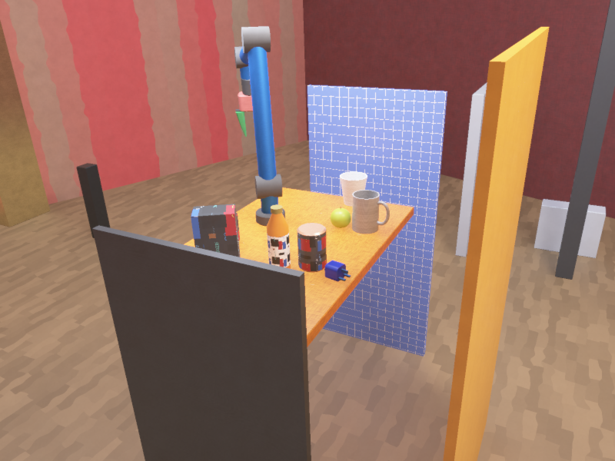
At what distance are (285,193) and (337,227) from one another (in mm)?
375

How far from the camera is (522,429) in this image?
1.849m

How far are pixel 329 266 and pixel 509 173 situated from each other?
1.556ft

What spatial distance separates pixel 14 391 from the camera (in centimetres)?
211.6

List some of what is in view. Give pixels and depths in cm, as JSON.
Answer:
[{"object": "charger", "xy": [336, 271], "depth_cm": 121.9}, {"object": "bottle", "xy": [278, 238], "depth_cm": 124.4}, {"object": "box", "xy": [216, 229], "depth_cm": 126.0}, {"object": "can", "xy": [311, 247], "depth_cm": 125.0}]

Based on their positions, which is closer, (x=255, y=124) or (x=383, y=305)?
(x=255, y=124)

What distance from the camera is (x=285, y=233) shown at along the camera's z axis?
1.248 meters

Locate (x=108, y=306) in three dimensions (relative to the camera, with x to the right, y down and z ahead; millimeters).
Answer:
(-1073, 413, 2696)

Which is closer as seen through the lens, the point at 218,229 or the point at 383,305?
the point at 218,229

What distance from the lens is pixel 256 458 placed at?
1220 millimetres

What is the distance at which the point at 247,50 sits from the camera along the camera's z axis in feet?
4.728

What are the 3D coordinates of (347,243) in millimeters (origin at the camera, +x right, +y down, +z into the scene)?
(114, 36, 1434)

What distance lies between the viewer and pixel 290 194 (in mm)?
1811

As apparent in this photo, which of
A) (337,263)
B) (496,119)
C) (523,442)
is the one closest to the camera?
(496,119)

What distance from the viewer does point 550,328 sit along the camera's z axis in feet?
7.897

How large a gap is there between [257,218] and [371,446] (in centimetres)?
93.4

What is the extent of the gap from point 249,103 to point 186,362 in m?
0.999

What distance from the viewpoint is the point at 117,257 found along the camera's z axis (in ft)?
3.827
